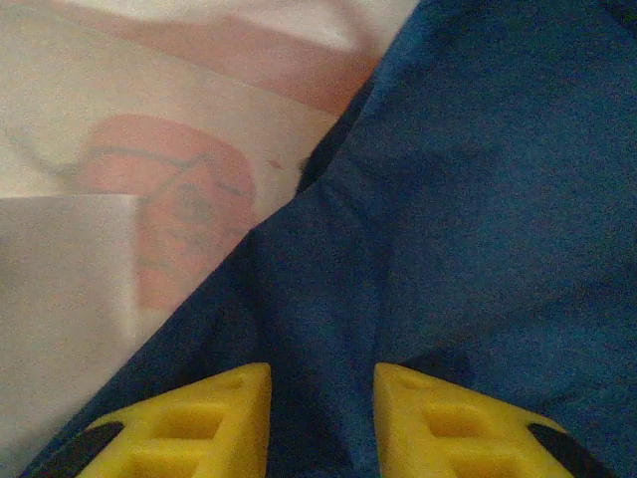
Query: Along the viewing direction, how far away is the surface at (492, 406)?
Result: 6.9 cm.
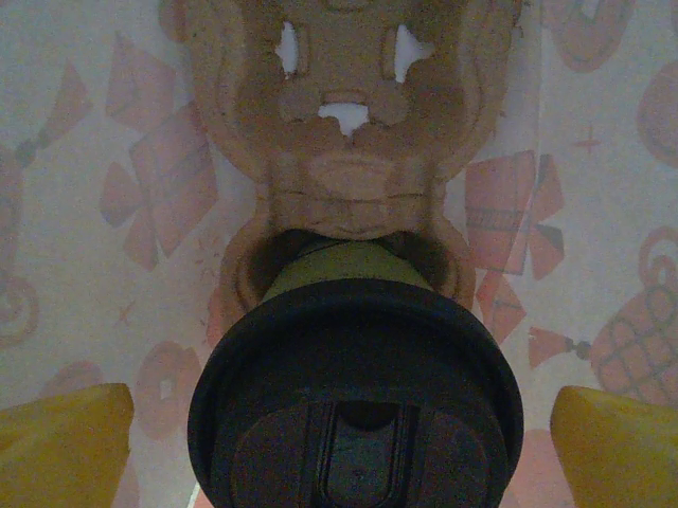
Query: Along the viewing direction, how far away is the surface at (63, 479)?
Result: 7.2 cm.
